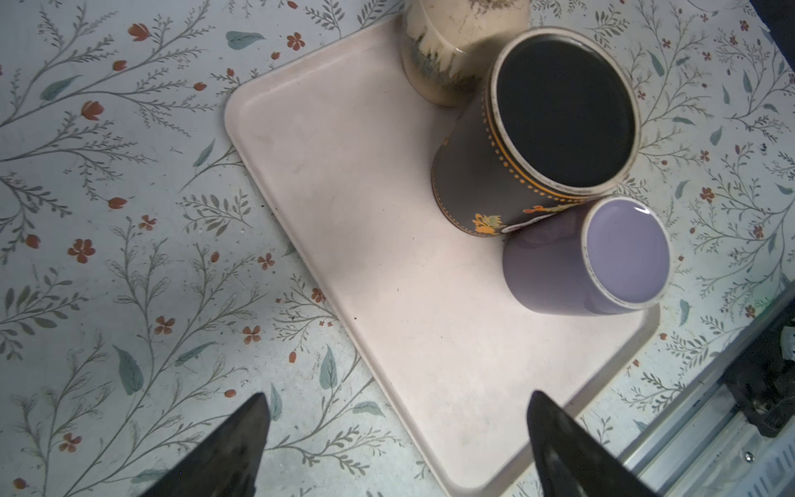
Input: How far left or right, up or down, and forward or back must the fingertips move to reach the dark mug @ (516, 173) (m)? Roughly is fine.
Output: Right: 0.07 meters, up: 0.05 meters, forward: 0.10 meters
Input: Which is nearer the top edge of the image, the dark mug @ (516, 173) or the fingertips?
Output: The dark mug @ (516, 173)
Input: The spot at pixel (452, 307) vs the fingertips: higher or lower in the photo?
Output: Higher
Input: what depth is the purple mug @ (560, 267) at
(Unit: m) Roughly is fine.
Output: 0.20 meters
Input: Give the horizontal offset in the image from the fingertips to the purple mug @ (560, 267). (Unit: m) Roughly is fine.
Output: Right: 0.12 meters
